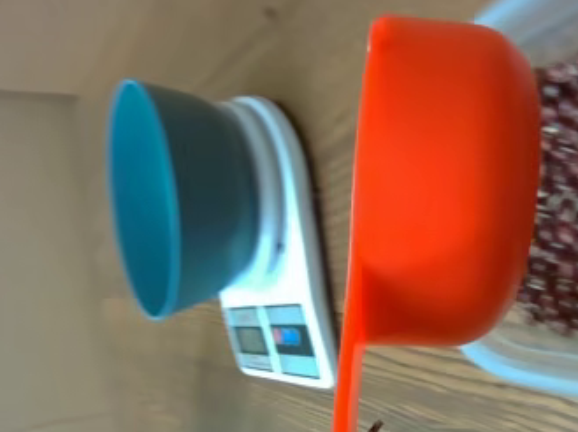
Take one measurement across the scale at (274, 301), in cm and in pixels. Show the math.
Actual span: about 21.5 cm
Edge pixels: (241, 96), (288, 382)
Span in pixels = sqrt((288 - 241)^2 + (382 - 96)^2) = 290 px
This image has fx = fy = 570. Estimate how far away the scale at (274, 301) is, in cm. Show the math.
Distance from the camera = focal length * actual span / span in pixels = 570 * 21.5 / 290 = 42.3 cm
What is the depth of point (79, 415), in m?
1.11
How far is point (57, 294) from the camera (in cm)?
109.0
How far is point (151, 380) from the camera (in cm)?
83.9
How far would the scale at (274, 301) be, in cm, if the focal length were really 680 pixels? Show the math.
Distance from the camera = focal length * actual span / span in pixels = 680 * 21.5 / 290 = 50.4 cm
